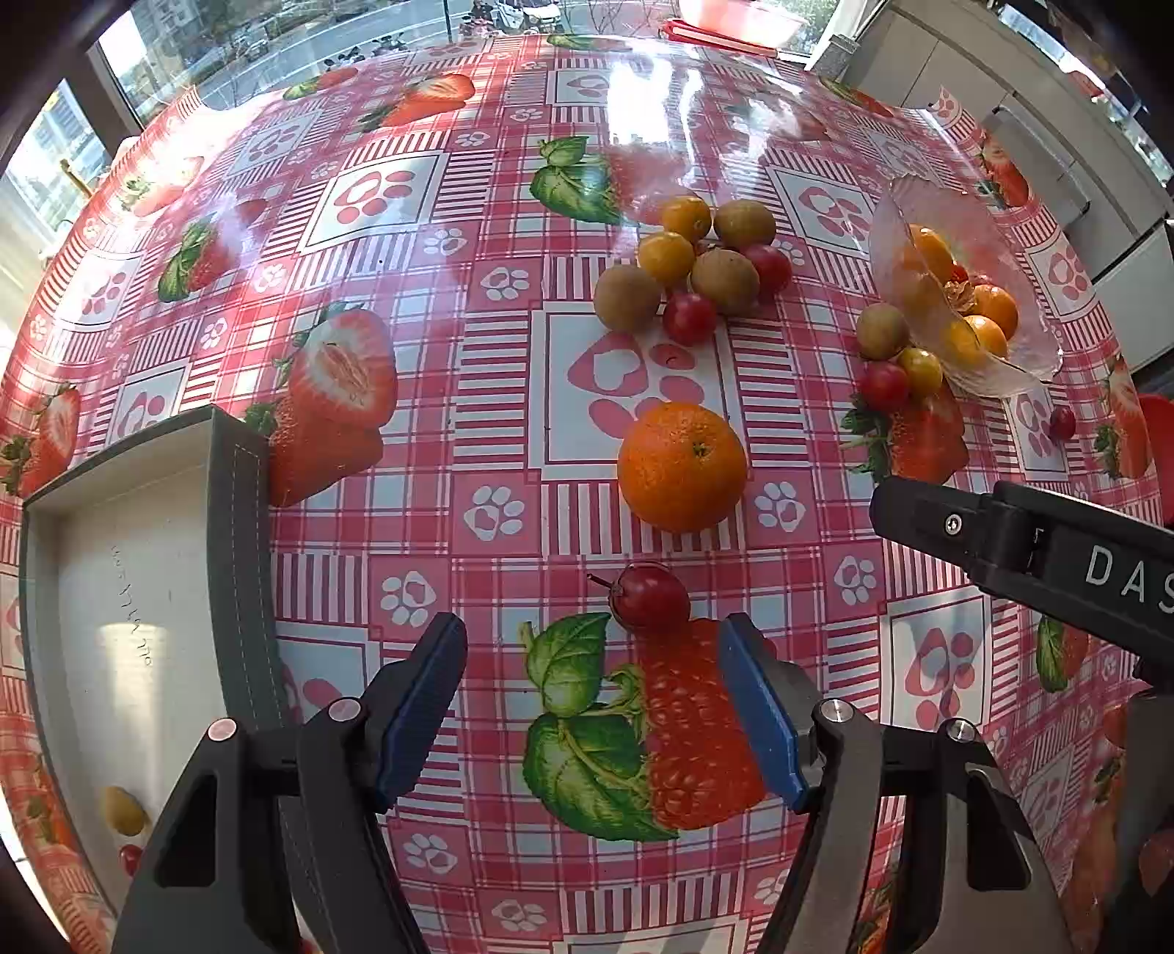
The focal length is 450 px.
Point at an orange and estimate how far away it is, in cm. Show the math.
Location: (680, 464)
Endpoints: (622, 441), (741, 496)
Apparent span = sqrt((741 - 622)^2 + (496 - 441)^2) = 131 px
Actual span ≈ 3.8 cm
Depth = focal length * actual span / apparent span = 450 * 3.8 / 131 = 13.1 cm
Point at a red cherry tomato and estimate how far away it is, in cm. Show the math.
Location: (650, 596)
Endpoints: (610, 604), (687, 592)
Apparent span = sqrt((687 - 610)^2 + (604 - 592)^2) = 78 px
Actual span ≈ 2.2 cm
Depth = focal length * actual span / apparent span = 450 * 2.2 / 78 = 12.7 cm
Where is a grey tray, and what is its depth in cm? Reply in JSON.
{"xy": [234, 528], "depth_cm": 11.8}
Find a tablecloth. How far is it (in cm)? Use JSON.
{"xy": [470, 412], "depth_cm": 15.4}
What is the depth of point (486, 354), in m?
0.159
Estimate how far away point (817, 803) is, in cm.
5.4
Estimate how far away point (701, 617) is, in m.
0.141
